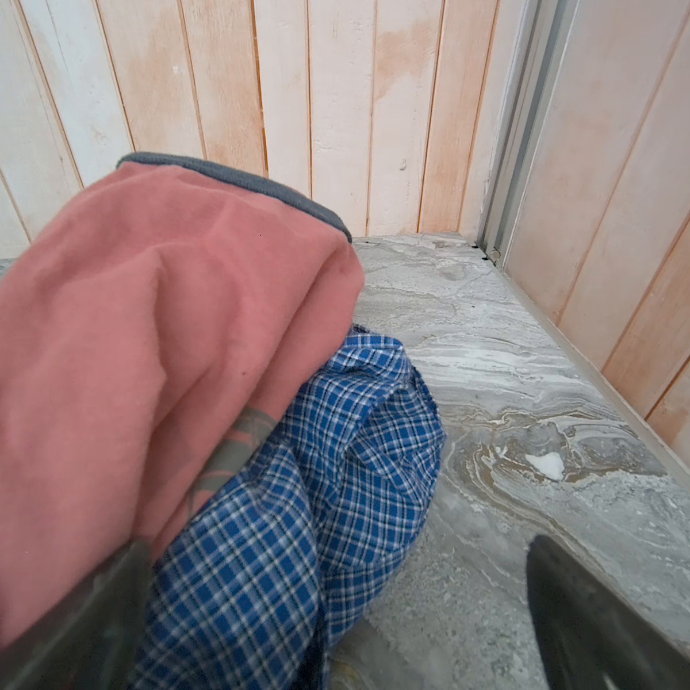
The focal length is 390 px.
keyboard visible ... No.
cloth (x, y) ... column 336, row 455
